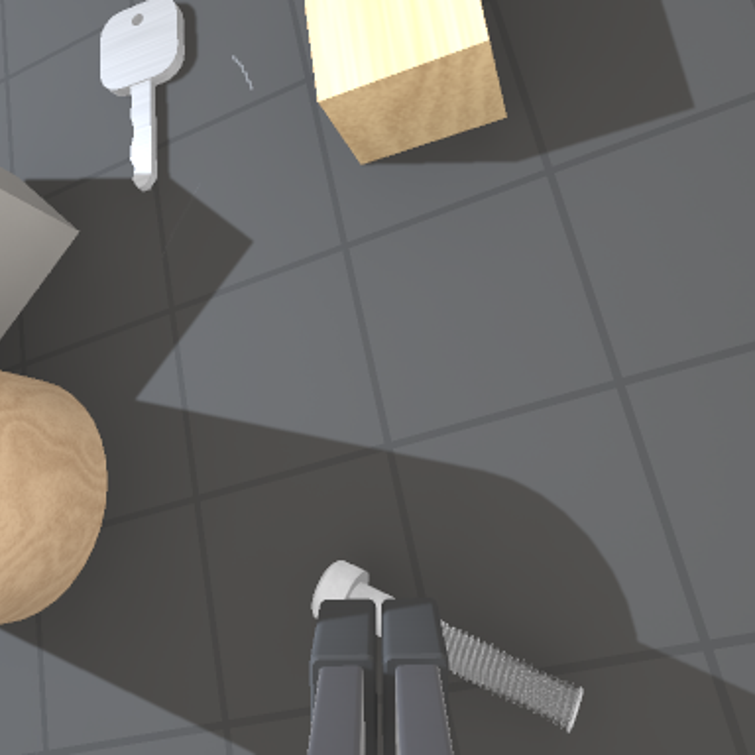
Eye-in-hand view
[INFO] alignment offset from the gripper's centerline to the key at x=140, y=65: Left by 0.07 m, then up by 0.13 m.
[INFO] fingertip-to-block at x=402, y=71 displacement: Right by 0.00 m, then up by 0.10 m, then forward by 0.03 m.
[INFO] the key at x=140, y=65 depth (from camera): 0.18 m.
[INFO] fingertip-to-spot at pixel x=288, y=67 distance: 0.14 m.
